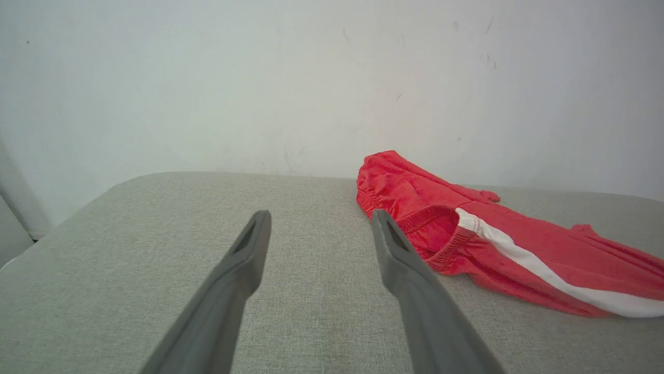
Input: In terms of depth, which comes first from the camera: pixel (502,44) or pixel (558,348)? Tell me briefly.
Output: Going with pixel (558,348).
Input: If you stretched a string from pixel (540,133) straight to the wall at pixel (259,78), how long would it be (centimetres)? Tell me briefly.
Output: My estimate is 62.5 cm.
Input: Estimate depth: the wall at pixel (259,78). Report lengths in centimetres. Tell me briefly.
Output: It's about 51.4 cm away.
Input: What's the depth to pixel (467,232) (centimetres)? Tell me briefly.
Output: About 21.7 cm.
